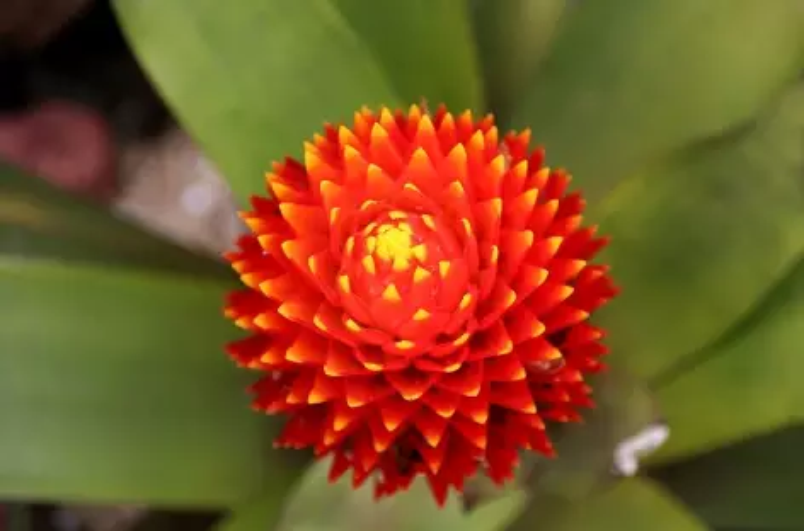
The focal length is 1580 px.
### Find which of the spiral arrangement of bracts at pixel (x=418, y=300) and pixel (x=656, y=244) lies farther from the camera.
pixel (x=656, y=244)

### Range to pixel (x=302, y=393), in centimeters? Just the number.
28

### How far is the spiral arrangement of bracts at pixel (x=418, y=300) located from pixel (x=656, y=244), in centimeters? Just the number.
10

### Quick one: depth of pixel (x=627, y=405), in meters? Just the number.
0.33

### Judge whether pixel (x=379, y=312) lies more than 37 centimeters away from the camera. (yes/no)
No

